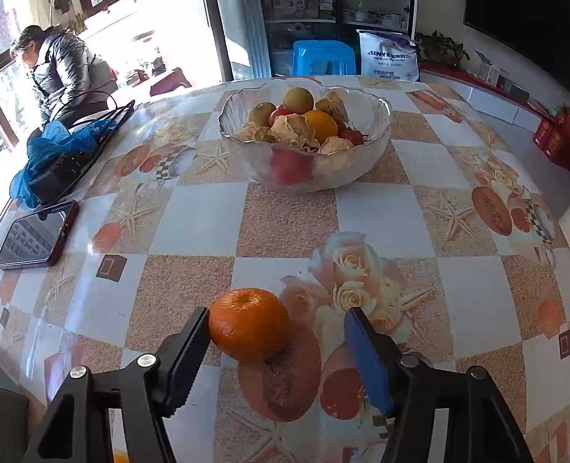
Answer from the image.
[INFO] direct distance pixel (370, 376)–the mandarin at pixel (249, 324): 5.1 centimetres
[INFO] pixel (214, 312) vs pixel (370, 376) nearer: Pixel (370, 376)
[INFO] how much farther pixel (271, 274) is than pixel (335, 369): 3.4 centimetres
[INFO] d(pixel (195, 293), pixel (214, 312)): 4.3 centimetres
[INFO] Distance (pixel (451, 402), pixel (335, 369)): 6.2 centimetres
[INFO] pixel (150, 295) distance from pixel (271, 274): 7.7 centimetres
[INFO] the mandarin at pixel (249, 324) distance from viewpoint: 9.4 centimetres
